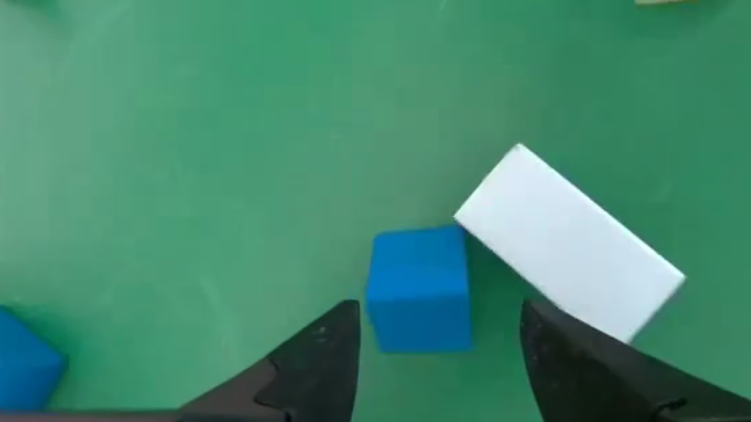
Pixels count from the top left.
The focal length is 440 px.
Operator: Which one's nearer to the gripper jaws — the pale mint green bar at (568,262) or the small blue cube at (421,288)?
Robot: The small blue cube.
